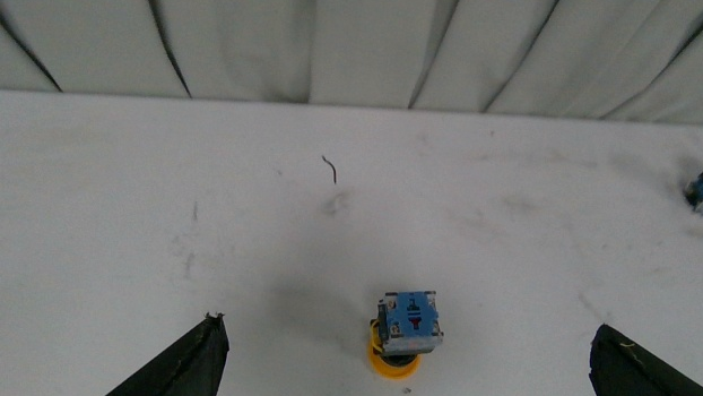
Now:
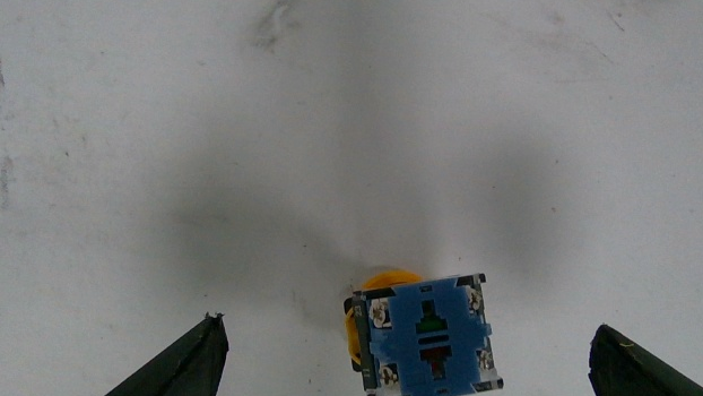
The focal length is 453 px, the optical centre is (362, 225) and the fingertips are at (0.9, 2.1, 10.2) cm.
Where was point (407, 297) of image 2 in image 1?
[403, 296]
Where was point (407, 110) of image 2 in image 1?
[402, 249]
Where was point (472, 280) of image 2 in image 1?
[431, 295]
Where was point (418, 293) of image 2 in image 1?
[408, 295]
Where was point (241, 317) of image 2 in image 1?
[305, 348]
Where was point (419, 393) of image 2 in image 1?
[408, 333]
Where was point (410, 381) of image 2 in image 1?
[404, 329]
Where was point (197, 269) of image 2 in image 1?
[283, 319]
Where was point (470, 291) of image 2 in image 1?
[429, 296]
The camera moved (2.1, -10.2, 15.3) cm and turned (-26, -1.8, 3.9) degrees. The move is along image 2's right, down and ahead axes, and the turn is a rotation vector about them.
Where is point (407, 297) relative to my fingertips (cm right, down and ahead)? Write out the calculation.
Same point in image 1: (403, 296)
Lens distortion: small
Without the rotation = (403, 296) rotated by (26, 1.8, -3.9) degrees = (417, 82)
Disparity in y = 82 - 297 = -215 px
Pixels from centre = 82 - 225 = -143 px
Depth = (focal length · move down - pixels from centre · move ahead) / disparity = (453 · (-10.2) - (-143) · 15.3) / (-215) = (-4620.6 - (-2187.9)) / (-215) = -2432.7 / (-215) = 11.3 cm
Right of the camera = (x - centre x) · depth / focal length = (407 - 362) · 11.3 / 453 = 1.1 cm
Down from the camera = (y - centre y) · depth / focal length = (297 - 225) · 11.3 / 453 = 1.8 cm
Offset = (right, down, depth) - fingertips = (1.1, 1.8, 11.3) - (0.9, 2.1, 10.2) = (0.2, -0.3, 1.1) cm
Between the fingers? maybe
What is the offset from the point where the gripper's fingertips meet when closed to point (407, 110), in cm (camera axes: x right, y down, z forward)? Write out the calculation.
Same point in image 1: (402, 249)
Lens distortion: small
Without the rotation = (402, 249) rotated by (26, 1.8, -3.9) degrees = (415, 29)
Disparity in y = 29 - 110 = -81 px
Pixels from centre = 29 - 225 = -196 px
Depth = (focal length · move down - pixels from centre · move ahead) / disparity = (453 · (-10.2) - (-196) · 15.3) / (-81) = (-4620.6 - (-2998.8)) / (-81) = -1621.8 / (-81) = 20.0 cm
Right of the camera = (x - centre x) · depth / focal length = (407 - 362) · 20.0 / 453 = 2.0 cm
Down from the camera = (y - centre y) · depth / focal length = (110 - 225) · 20.0 / 453 = -5.1 cm
Offset = (right, down, depth) - fingertips = (2.0, -5.1, 20.0) - (0.9, 2.1, 10.2) = (1.1, -7.2, 9.8) cm
Between the fingers? no
